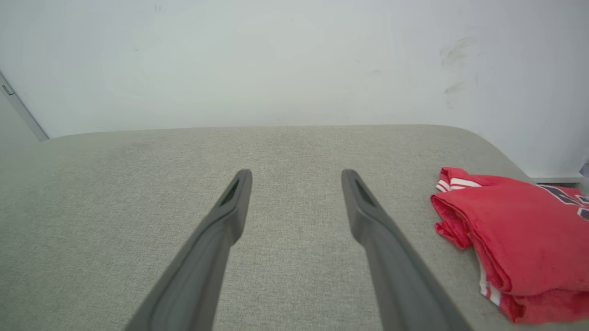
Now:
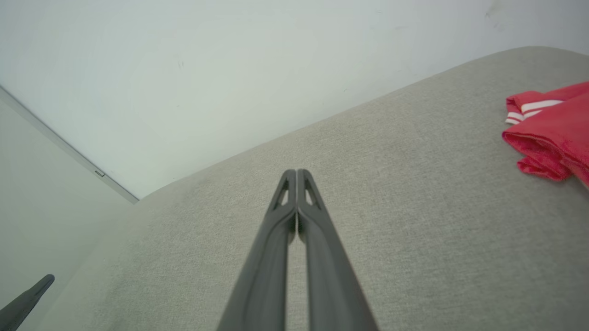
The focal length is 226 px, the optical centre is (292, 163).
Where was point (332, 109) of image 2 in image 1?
[297, 118]
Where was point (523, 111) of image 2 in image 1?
[451, 183]
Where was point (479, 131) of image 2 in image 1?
[414, 187]
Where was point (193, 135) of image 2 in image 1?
[142, 89]
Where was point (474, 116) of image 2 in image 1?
[414, 173]
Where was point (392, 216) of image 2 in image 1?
[327, 239]
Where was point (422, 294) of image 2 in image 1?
[334, 317]
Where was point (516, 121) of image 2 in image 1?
[444, 189]
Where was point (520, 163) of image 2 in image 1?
[437, 225]
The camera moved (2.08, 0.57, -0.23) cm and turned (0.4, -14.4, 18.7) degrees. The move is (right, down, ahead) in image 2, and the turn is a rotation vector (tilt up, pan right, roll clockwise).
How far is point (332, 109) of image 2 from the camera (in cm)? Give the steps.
In image 1: (297, 118)
Lens distortion: small
With the camera's turn undone = (297, 118) rotated by (-0.4, 14.4, -18.7) degrees = (339, 110)
Parallax in x = 339 - 332 = 7 px, too small to triangulate
Depth ≈ 67.1 cm
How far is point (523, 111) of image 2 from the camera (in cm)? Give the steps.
In image 1: (451, 183)
Lens distortion: too large to triangulate
Depth ≈ 23.3 cm
